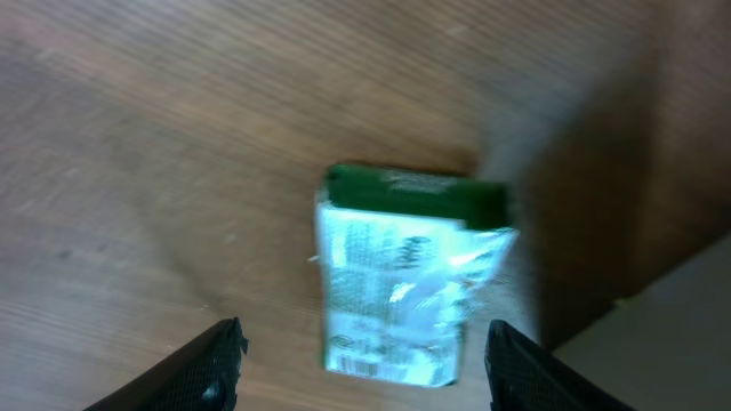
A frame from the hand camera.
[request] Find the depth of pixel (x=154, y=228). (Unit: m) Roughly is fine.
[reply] ~0.14 m
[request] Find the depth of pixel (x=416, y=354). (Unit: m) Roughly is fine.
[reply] ~0.13 m
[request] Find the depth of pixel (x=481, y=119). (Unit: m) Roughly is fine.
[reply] ~0.12 m
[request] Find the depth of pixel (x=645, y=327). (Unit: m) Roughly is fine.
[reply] ~0.15 m
